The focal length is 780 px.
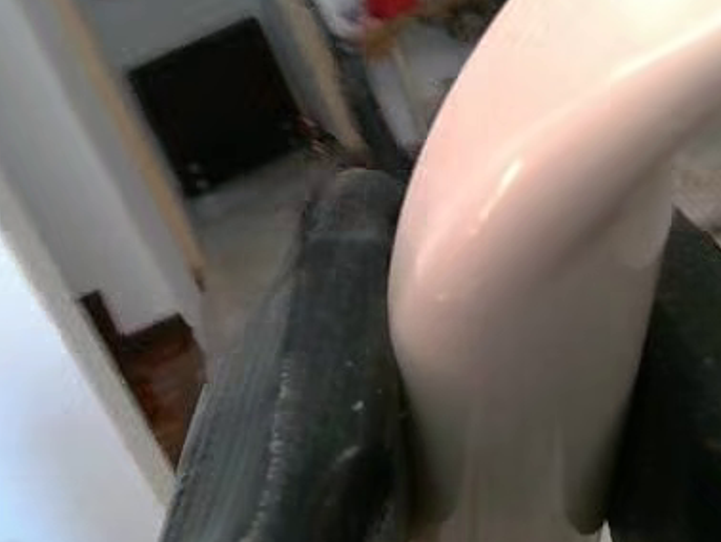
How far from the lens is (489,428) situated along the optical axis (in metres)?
0.06

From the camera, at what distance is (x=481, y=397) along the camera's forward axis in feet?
0.20

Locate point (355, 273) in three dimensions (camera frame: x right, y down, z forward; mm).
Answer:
(0, 0, 69)

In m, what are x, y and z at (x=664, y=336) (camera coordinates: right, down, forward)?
(0.025, 0.005, 0.065)

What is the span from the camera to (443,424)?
6.5 cm

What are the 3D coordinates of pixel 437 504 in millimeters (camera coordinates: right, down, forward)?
(7, 21, 72)

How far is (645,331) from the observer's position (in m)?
0.06

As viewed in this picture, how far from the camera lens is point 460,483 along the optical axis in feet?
0.23

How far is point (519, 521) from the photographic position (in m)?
0.07

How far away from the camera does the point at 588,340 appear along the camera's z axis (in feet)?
0.20

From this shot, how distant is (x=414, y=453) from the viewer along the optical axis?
0.07 m

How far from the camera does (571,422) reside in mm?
65
